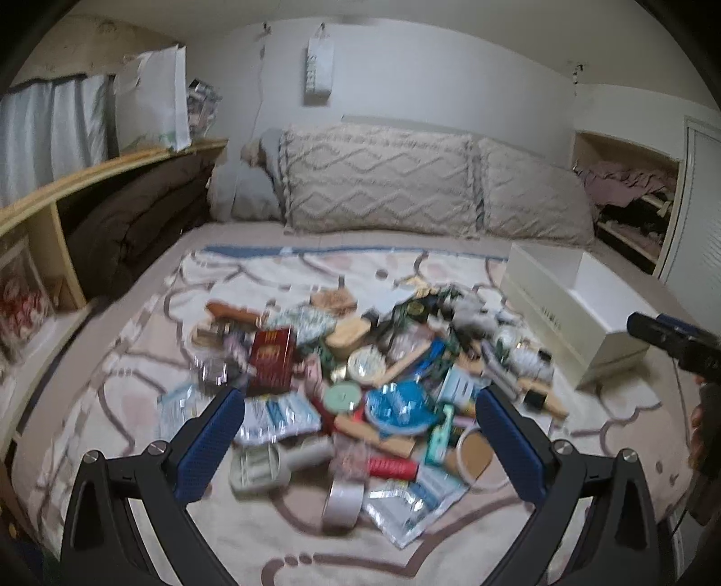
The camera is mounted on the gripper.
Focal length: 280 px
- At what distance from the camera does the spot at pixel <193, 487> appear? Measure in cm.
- 6.1 centimetres
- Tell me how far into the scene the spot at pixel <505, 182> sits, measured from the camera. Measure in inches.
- 33.5 inches
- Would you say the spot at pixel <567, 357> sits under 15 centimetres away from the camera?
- No
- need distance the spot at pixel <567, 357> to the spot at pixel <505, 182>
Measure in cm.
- 77.0 centimetres
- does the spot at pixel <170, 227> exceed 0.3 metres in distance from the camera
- Yes
